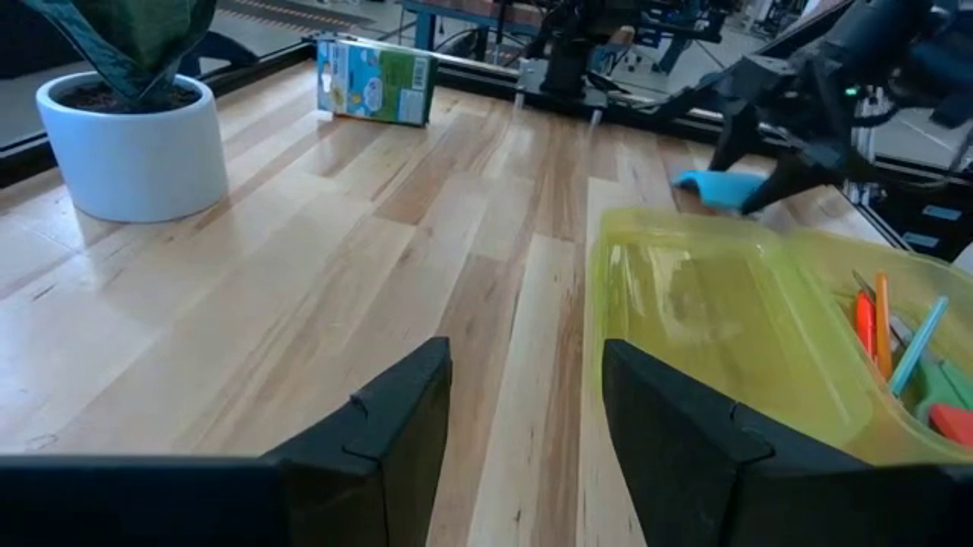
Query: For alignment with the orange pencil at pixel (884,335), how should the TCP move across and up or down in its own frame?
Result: 259mm right and 95mm down.
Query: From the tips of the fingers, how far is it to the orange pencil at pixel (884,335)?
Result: 343mm.
